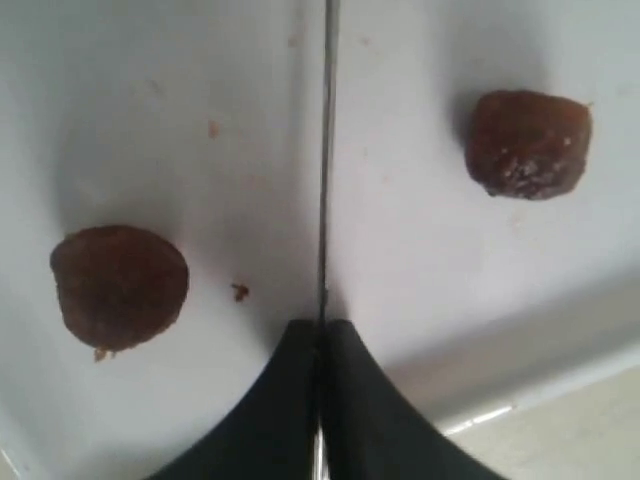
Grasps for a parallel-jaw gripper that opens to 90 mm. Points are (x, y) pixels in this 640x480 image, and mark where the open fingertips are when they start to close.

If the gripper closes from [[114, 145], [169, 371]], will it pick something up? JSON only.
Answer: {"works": true}

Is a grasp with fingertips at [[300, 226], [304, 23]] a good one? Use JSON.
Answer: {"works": false, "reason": "misses"}

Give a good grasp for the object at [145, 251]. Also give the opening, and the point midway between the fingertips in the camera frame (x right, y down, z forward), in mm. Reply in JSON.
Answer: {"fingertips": [[36, 191], [221, 335]], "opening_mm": 51, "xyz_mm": [-42, 10, 112]}

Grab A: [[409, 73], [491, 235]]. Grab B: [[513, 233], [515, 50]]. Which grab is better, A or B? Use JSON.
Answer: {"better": "B", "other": "slips"}

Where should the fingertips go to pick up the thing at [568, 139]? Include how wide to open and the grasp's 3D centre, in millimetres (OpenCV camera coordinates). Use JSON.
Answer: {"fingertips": [[412, 146], [615, 144]], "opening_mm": 46, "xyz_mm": [44, -17, 110]}

